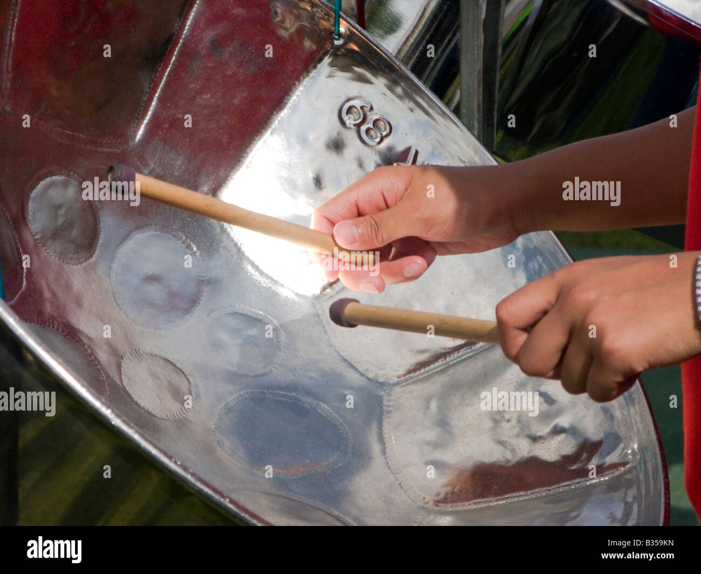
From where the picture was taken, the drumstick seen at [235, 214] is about 0.793 m away.
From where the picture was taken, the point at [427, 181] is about 0.816 m away.
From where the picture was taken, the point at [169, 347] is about 0.861 m away.
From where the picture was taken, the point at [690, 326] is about 0.568 m away.
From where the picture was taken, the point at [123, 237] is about 0.897 m away.
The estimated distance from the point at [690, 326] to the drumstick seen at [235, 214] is 0.339 m.
